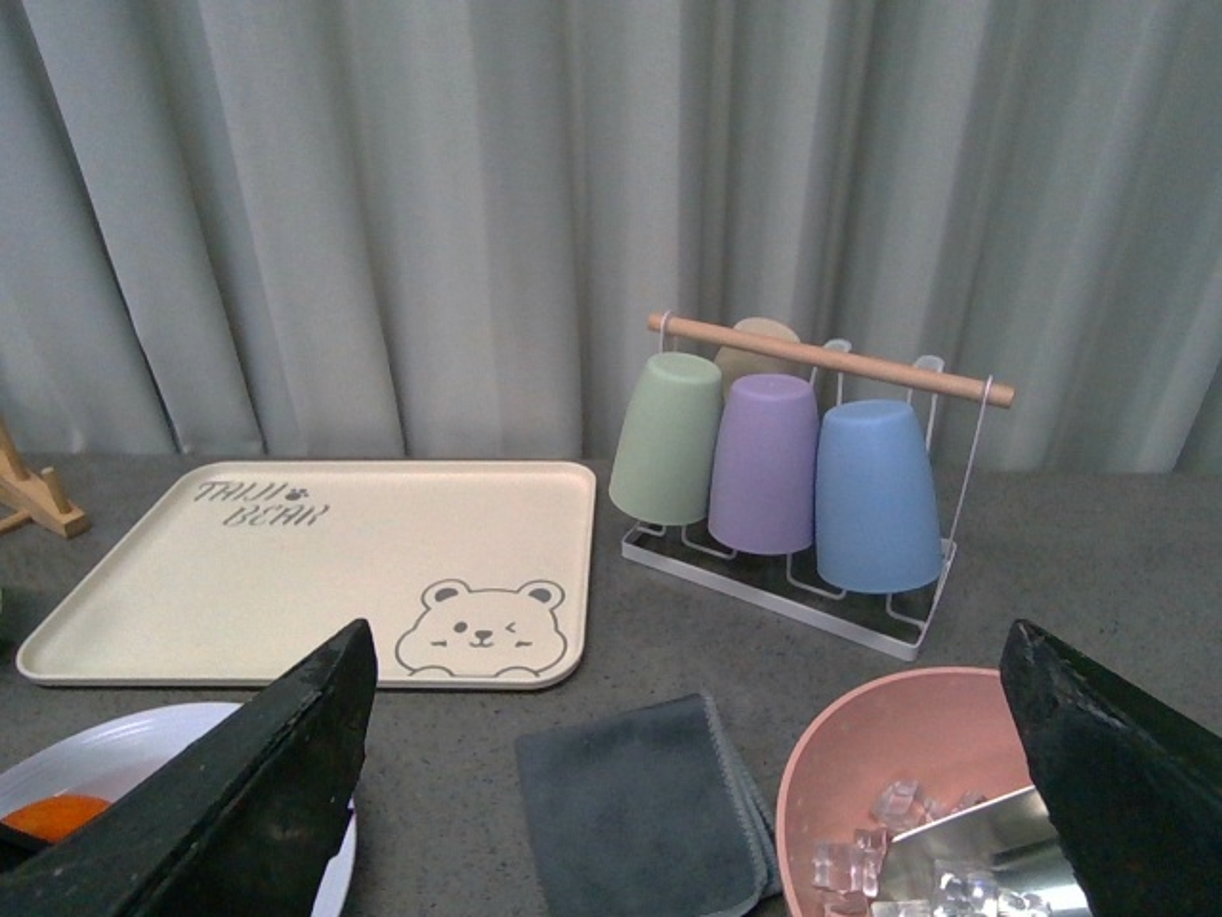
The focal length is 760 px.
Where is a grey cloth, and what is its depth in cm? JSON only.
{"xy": [646, 812], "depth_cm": 39.8}
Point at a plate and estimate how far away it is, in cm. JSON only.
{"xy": [111, 755], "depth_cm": 41.4}
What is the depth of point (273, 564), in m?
0.604
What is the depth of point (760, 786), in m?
0.420
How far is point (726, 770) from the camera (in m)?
0.413
